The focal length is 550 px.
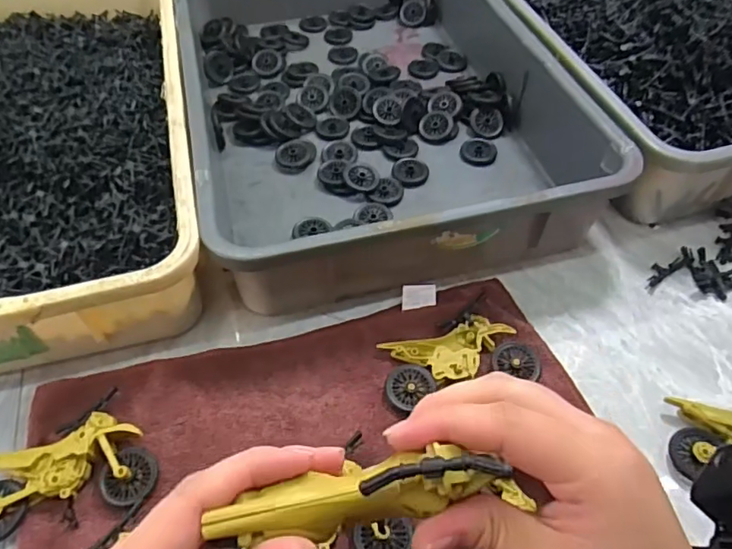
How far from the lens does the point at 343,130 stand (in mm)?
610

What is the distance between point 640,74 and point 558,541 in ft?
1.755

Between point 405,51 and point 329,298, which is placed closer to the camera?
point 329,298

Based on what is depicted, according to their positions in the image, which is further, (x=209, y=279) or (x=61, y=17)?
(x=61, y=17)

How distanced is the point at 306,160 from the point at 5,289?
0.297 metres

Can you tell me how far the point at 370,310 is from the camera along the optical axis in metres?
0.476

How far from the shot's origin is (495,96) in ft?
2.015

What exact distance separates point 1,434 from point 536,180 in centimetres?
51.7

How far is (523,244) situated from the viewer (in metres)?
0.487

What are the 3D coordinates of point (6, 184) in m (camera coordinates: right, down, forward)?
(-0.325, -0.081, 0.492)

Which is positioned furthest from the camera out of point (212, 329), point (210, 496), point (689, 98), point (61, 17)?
point (61, 17)

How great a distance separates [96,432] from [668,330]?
0.450 meters

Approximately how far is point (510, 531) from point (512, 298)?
0.995 feet

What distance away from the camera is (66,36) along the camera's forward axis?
0.653 metres

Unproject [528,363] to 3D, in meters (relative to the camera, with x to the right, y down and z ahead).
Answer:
(0.125, 0.068, 0.424)

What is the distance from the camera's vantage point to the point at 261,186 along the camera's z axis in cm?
56.2

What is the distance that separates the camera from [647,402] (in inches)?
16.79

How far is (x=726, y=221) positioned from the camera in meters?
0.530

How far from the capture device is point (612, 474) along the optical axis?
18.4 cm

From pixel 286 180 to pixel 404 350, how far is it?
234 mm

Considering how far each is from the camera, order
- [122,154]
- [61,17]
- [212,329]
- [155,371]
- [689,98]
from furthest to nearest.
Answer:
1. [61,17]
2. [689,98]
3. [122,154]
4. [212,329]
5. [155,371]

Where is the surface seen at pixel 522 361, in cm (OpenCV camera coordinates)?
(12.0, 6.7, 42.6)

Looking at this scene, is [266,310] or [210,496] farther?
[266,310]
